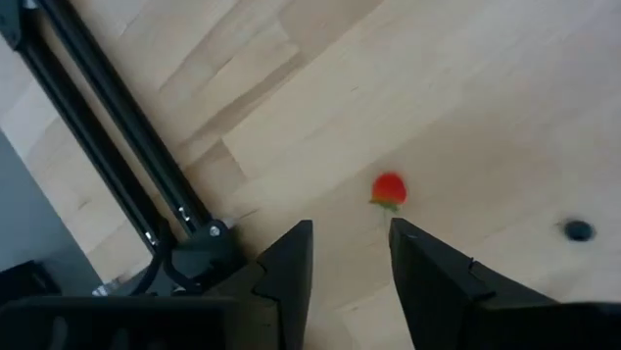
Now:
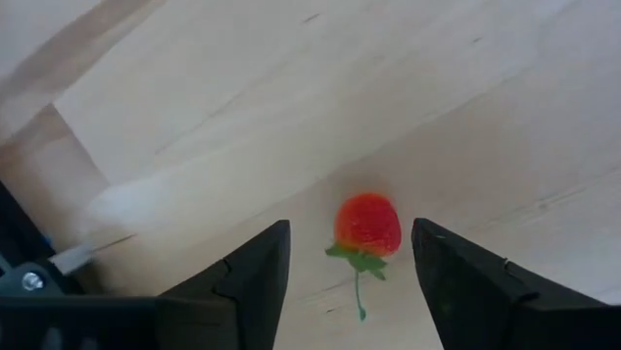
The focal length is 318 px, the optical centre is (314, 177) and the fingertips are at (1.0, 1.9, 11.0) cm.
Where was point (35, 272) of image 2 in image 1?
[216, 225]
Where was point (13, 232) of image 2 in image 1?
[197, 209]
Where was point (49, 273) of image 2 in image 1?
[222, 226]
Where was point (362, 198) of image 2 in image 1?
[385, 175]
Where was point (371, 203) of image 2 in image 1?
[390, 175]
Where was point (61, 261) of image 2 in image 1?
[225, 222]
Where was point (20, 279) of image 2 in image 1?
[208, 231]
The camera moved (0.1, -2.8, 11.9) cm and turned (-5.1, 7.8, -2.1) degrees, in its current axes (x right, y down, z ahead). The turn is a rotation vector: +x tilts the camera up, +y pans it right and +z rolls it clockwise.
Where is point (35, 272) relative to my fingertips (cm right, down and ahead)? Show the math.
Same point in image 1: (216, 225)
Lens distortion: small
Corrected for the turn = (216, 225) rotated by (5.1, -7.8, 2.1) degrees = (166, 194)
Disparity in x = 166 - 35 = 131 px
Pixels from centre = 166 - 314 = -148 px
Depth = (focal length * move right - pixels from centre * move ahead) / disparity = (318 * 0.1 - (-148) * 11.9) / 131 = (31.8 - (-1761.2)) / 131 = 1793 / 131 = 13.7 cm
Right of the camera ~ -12.2 cm
Down from the camera ~ 4.1 cm
From the fingertips = (right, down, depth) - fingertips = (-12.2, 4.1, 13.7) - (1.0, 1.9, 11.0) = (-13.2, 2.2, 2.7) cm
Would the fingertips close on that exact spot? no
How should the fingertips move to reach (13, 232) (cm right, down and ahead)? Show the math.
Same point in image 1: (197, 209)
Lens distortion: small
Corrected for the turn = (197, 209) rotated by (5.1, -7.8, 2.1) degrees = (145, 176)
Disparity in x = 145 - 13 = 132 px
Pixels from centre = 145 - 314 = -169 px
Depth = (focal length * move right - pixels from centre * move ahead) / disparity = (318 * 0.1 - (-169) * 11.9) / 132 = (31.8 - (-2011.1)) / 132 = 2042.9 / 132 = 15.5 cm
Right of the camera ~ -14.9 cm
Down from the camera ~ 2.7 cm
From the fingertips = (right, down, depth) - fingertips = (-14.9, 2.7, 15.5) - (1.0, 1.9, 11.0) = (-15.9, 0.8, 4.5) cm
Would the fingertips close on that exact spot? no
